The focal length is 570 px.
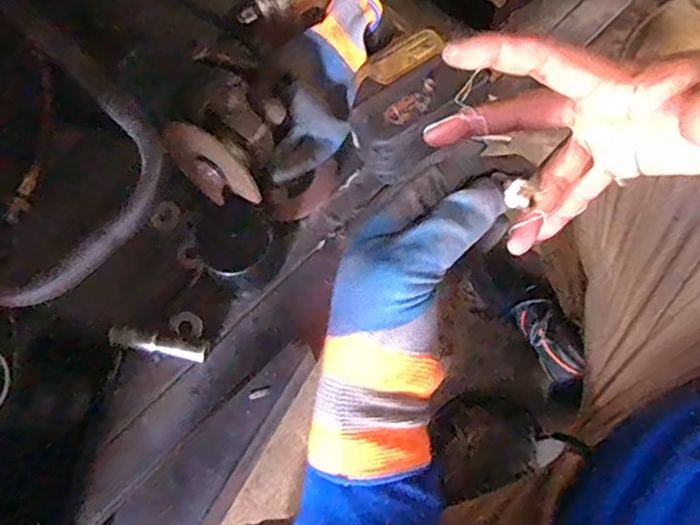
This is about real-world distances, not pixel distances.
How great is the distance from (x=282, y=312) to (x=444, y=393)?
1.229 ft

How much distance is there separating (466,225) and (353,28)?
294 mm

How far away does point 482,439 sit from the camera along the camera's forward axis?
748 mm

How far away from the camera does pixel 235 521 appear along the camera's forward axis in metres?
0.73

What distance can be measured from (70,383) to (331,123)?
32.5 centimetres

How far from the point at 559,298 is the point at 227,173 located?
1.446 feet

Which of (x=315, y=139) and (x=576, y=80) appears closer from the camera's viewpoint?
(x=576, y=80)

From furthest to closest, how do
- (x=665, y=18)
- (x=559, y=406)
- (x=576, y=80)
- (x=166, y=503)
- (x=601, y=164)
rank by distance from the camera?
(x=559, y=406), (x=166, y=503), (x=665, y=18), (x=601, y=164), (x=576, y=80)

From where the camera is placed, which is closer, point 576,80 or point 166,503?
point 576,80

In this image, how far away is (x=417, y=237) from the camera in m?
0.28

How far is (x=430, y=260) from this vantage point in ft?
0.92

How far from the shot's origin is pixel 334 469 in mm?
292

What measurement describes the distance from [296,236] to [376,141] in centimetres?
11.2

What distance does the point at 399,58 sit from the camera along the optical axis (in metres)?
0.47

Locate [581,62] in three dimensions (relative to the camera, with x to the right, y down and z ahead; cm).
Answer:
(11.6, -10.0, 28.3)

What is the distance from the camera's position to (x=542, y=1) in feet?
1.88

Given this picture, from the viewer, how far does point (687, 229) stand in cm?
43.5

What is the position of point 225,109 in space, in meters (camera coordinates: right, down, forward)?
(-0.101, -0.124, 0.460)

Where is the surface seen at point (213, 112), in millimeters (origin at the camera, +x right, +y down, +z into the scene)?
(-110, -120, 454)

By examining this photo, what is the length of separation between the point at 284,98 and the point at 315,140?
0.142ft

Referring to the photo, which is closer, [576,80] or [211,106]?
[576,80]

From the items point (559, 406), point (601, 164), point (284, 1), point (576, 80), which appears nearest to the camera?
point (576, 80)

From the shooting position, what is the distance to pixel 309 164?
1.616ft
